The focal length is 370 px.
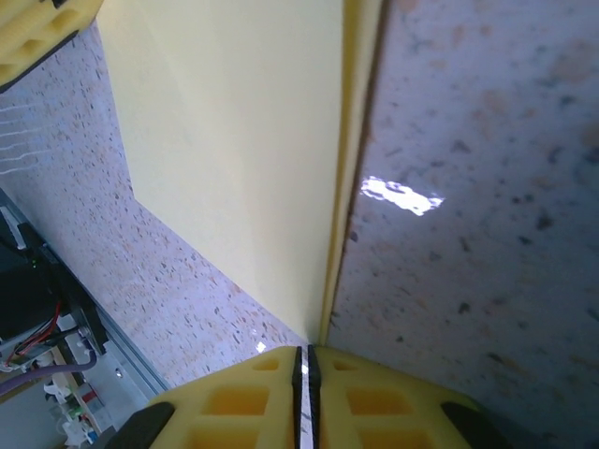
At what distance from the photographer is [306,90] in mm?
62

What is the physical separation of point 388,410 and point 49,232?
0.37 metres

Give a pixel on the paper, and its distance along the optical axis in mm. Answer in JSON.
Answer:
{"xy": [235, 139], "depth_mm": 81}

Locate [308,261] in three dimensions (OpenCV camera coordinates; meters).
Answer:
(0.002, 0.007, 0.080)

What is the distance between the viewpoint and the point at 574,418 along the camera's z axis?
0.05 m

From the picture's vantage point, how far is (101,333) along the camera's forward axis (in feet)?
1.10

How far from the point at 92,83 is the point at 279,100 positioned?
95 mm

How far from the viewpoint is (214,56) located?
0.07m

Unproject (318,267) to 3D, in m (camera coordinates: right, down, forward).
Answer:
(0.004, 0.008, 0.078)

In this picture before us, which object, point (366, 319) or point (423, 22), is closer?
point (423, 22)

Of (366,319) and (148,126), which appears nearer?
(366,319)

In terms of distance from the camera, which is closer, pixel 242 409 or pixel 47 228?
pixel 242 409

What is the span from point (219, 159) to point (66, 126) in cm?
12.1

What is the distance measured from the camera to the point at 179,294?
0.15m

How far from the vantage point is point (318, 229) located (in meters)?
0.07

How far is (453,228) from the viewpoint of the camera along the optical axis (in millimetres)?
53

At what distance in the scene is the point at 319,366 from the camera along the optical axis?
77mm

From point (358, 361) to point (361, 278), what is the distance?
0.069ft
